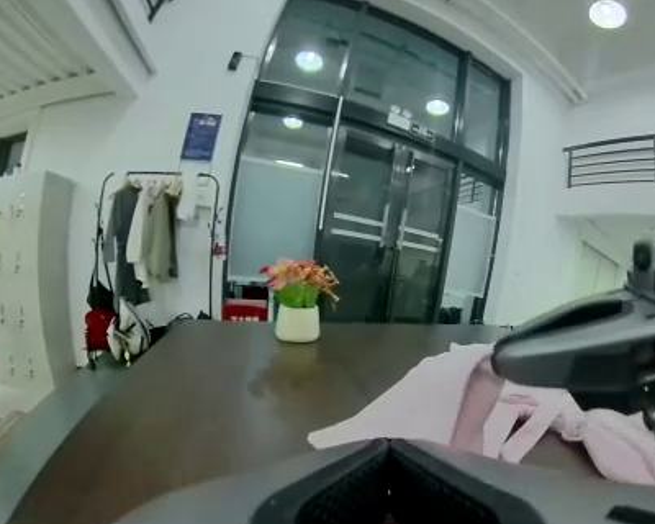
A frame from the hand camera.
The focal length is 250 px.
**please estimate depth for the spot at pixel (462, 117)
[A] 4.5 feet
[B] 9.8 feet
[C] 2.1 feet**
B

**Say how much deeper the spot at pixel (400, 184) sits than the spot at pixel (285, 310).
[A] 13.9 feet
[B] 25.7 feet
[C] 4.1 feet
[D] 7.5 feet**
D

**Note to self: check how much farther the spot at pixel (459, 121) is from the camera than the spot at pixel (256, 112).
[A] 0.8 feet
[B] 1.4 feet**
B

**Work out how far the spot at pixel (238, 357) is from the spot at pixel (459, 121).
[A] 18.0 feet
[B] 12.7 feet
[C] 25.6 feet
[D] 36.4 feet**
B

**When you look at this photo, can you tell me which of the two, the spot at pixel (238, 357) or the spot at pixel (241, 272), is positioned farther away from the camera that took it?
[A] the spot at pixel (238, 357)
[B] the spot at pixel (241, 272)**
B

